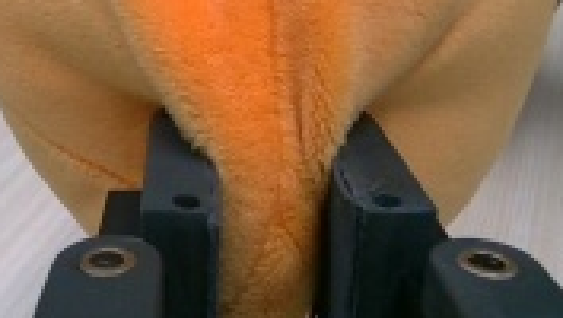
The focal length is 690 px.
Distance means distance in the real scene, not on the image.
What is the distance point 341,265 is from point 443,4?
35 mm

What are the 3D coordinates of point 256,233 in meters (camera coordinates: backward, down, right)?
(-0.089, 0.009, -0.003)

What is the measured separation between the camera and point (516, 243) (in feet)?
0.95

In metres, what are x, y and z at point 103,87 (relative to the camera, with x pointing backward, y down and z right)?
(-0.092, -0.010, -0.024)

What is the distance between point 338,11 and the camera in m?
0.08

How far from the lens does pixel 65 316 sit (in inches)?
2.43

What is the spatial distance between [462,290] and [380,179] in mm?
18

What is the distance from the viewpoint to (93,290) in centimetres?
6.5

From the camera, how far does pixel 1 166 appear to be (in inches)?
12.56

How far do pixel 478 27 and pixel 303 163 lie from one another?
3.3cm

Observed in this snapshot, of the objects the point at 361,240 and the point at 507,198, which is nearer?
the point at 361,240

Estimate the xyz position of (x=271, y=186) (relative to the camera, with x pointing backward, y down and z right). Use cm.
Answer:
(-8.7, 0.3, -0.1)

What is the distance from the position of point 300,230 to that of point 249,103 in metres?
0.02

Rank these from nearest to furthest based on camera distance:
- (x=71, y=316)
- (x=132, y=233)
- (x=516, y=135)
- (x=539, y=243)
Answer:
(x=71, y=316) < (x=132, y=233) < (x=539, y=243) < (x=516, y=135)

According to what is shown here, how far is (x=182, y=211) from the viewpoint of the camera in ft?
0.25

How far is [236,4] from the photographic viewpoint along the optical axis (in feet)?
0.27

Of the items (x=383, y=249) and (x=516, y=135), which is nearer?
(x=383, y=249)

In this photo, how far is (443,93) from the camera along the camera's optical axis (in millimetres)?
105

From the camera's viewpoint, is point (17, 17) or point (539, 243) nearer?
point (17, 17)

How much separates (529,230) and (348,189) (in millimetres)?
233

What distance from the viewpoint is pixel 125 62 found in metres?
0.09

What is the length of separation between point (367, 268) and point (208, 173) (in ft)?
0.07

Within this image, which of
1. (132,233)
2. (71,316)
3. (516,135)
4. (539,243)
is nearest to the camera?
(71,316)
